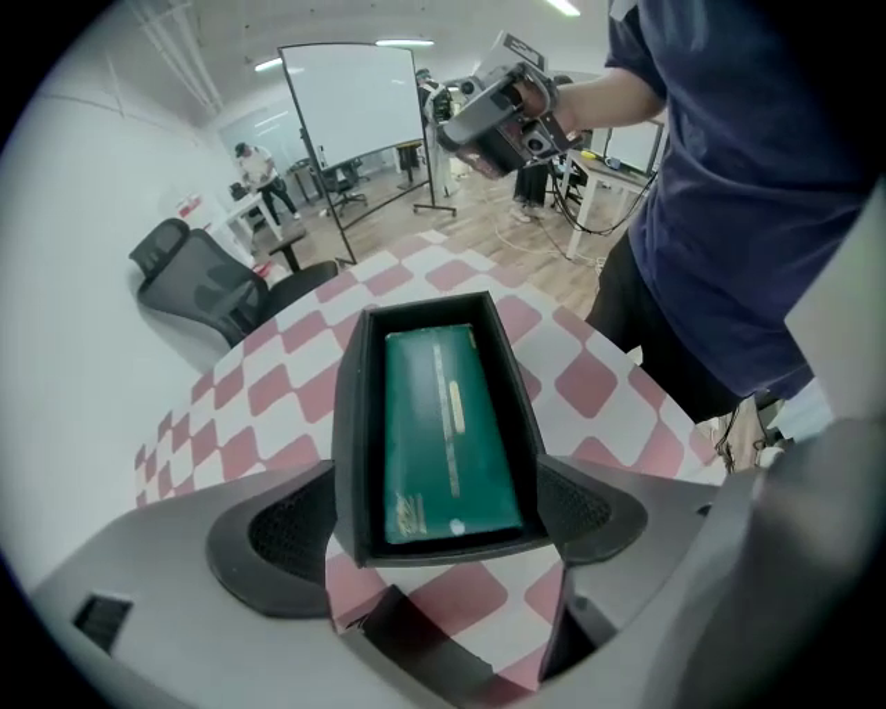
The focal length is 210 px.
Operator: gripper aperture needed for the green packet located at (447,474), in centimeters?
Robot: 7.4
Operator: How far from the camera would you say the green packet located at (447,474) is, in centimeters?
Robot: 11.4
